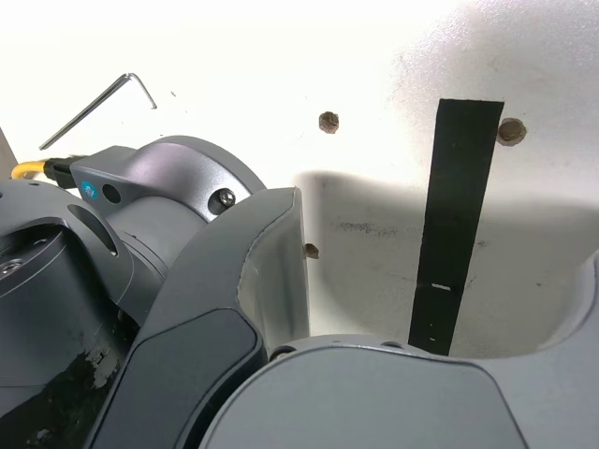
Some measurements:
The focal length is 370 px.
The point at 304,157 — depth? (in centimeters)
Estimated at 15.8 cm.
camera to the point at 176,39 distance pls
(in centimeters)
The point at 176,39 sits about 15.4 cm away.
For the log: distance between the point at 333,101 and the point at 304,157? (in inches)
Best guess: 1.1 in.
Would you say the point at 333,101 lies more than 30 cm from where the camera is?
no
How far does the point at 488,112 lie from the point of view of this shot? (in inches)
That's 4.7 in.
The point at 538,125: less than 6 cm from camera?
no
